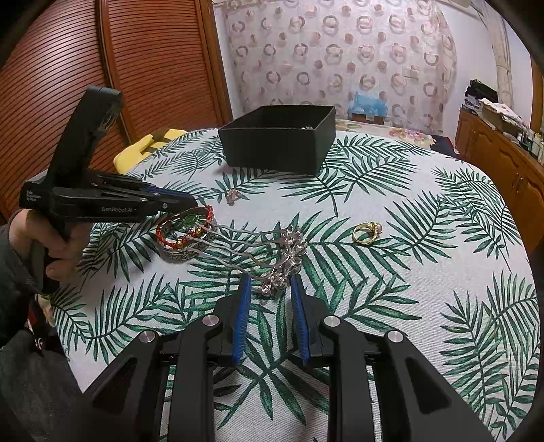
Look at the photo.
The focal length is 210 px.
<question>From where this photo was taken, how far away is the spot at (209,346)? Reply in plain English.</question>
<answer>Somewhere near 68 mm.</answer>
<question>How far does the camera sit from the spot at (212,238)? Reply in plain English.</question>
<answer>The camera is 184 mm from the spot at (212,238).</answer>
<question>Can you tell how far the leaf-print cloth located at (425,272) is from the camera? Reply in plain English.</question>
<answer>About 127 mm.</answer>
<question>Tell me how far into the scene the silver hair comb located at (292,265) sits, measured from the camera. Reply in plain English.</question>
<answer>It's about 147 mm away.</answer>
<question>Depth estimate for the black box located at (275,150), please. Reply in plain English.</question>
<answer>The black box located at (275,150) sits about 232 mm away.</answer>
<question>Straight-line distance, the pink flower brooch located at (233,196) to the leaf-print cloth located at (425,272)? Reply in plain English.</question>
<answer>They're about 199 mm apart.</answer>
